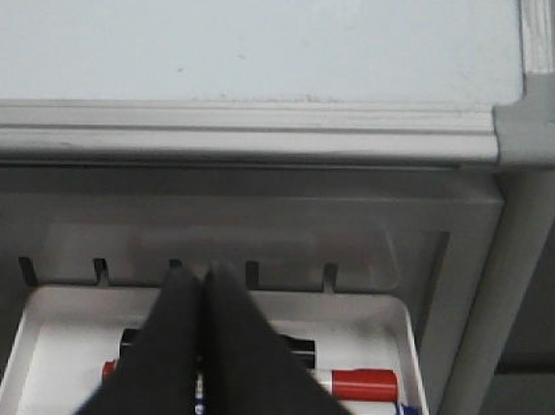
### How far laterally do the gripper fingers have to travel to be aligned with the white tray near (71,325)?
That's 69 millimetres left.

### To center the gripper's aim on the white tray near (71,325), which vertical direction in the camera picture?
Shift down.

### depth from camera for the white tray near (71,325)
Around 350 millimetres.

